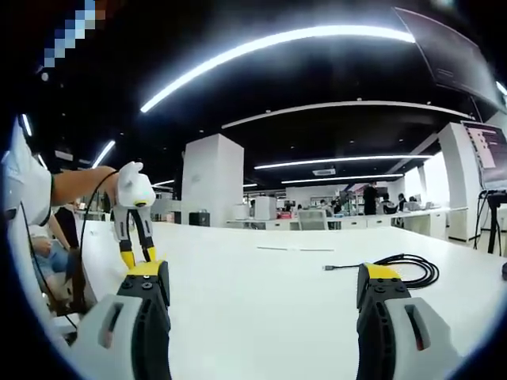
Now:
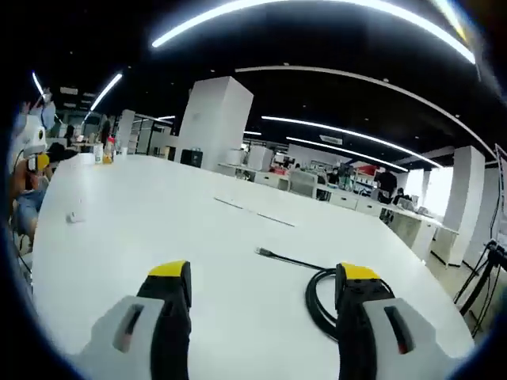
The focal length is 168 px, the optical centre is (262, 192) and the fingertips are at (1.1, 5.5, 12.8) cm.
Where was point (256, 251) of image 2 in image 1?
[322, 268]
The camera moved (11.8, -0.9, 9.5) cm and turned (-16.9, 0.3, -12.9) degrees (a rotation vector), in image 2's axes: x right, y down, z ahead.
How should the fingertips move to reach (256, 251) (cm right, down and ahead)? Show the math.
Same point in image 1: (322, 268)
Lens distortion: too large to triangulate
Depth by eye ≈ 29.5 cm
Right of the camera ≈ -1.2 cm
Down from the camera ≈ 10.8 cm
Offset = (right, down, depth) - fingertips = (-1.2, 10.8, 29.5) - (1.1, 5.5, 12.8) = (-2.3, 5.3, 16.7) cm
If I closed now, would that point be between the fingertips? no
